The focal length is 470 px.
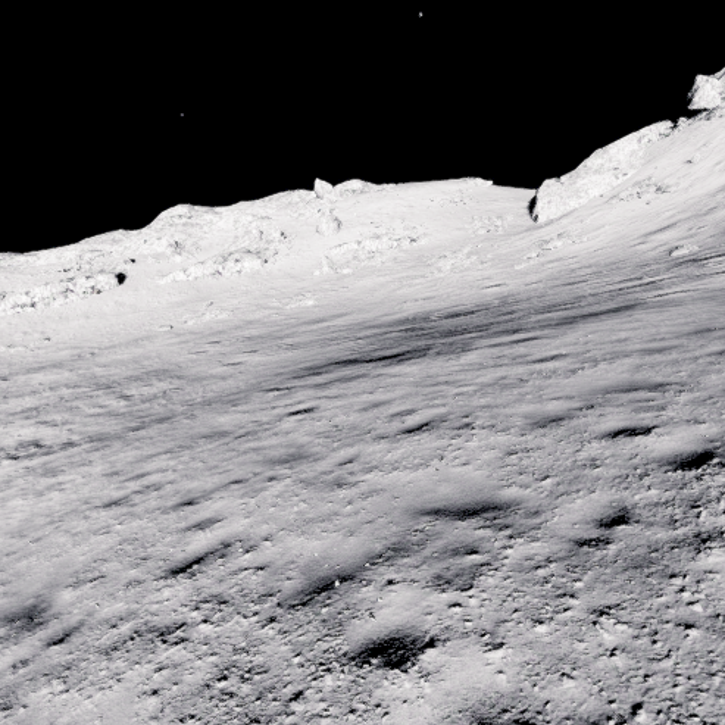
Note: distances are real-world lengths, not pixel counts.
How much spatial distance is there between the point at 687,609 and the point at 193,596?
4.55 m

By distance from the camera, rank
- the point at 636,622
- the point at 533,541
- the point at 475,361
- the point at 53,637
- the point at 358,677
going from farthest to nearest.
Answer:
the point at 475,361 → the point at 53,637 → the point at 533,541 → the point at 358,677 → the point at 636,622

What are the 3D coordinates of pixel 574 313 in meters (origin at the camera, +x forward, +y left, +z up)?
(16.80, -7.54, 1.69)

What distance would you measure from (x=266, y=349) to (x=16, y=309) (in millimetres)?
35457

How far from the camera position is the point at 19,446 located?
16217mm

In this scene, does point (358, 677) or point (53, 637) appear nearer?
point (358, 677)

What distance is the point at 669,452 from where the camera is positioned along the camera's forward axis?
16.8 ft

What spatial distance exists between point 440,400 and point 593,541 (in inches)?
214

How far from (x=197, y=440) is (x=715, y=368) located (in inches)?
416

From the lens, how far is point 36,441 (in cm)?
1622

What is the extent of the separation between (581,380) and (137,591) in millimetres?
7736

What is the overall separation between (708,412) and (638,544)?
3043 mm

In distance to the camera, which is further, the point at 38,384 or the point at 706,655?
the point at 38,384

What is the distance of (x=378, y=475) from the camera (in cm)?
660

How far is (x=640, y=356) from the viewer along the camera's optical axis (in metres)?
9.20

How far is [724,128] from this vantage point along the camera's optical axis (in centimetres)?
4110

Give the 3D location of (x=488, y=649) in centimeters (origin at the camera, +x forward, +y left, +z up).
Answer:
(315, -88, -199)

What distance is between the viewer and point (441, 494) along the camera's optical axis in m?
5.55

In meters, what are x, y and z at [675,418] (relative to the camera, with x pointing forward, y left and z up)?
(5.88, -3.96, -0.72)

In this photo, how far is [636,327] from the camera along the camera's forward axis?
39.1 ft

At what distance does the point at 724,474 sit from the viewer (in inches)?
175

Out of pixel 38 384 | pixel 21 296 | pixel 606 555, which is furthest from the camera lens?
pixel 21 296

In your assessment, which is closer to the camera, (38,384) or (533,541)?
(533,541)
